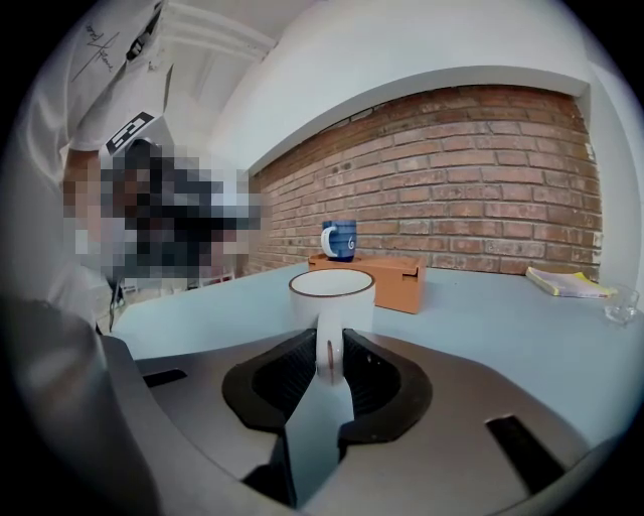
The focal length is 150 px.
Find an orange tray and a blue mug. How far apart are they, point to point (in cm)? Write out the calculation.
Orange tray: pixel (388, 275), depth ~ 24.0 cm
Blue mug: pixel (340, 240), depth ~ 30.7 cm
Offset in the image plane ~ 9.9 cm
Depth offset = 30.7 - 24.0 = 6.7 cm
Total distance = sqrt(offset in the image plane**2 + depth offset**2) = sqrt(9.9**2 + 6.7**2) = 12.0 cm
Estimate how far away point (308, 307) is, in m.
0.116
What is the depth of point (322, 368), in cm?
9.4
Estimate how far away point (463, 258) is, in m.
0.404
